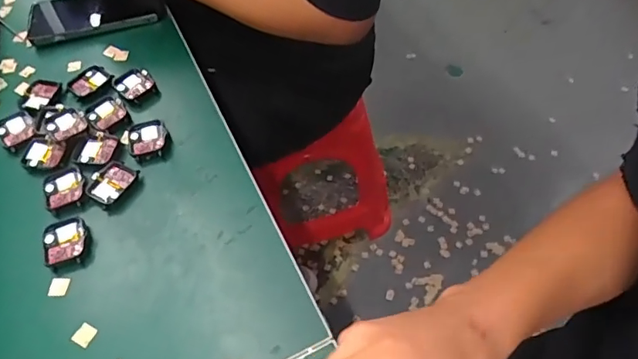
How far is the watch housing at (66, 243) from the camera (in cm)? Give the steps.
Edge pixels: (56, 222), (56, 270)
Real size ≈ 4.3 cm
Size in the image = 270 - 222 = 48 px
Focal length ≈ 490 px
Distance from the camera = focal length · real size / size in the image = 490 · 4.3 / 48 = 43.9 cm
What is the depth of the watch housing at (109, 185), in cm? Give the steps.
Edge pixels: (92, 200), (126, 166)
Real size ≈ 4.6 cm
Size in the image = √((126 - 92)² + (200 - 166)²) = 48 px
Distance from the camera = focal length · real size / size in the image = 490 · 4.6 / 48 = 47.0 cm
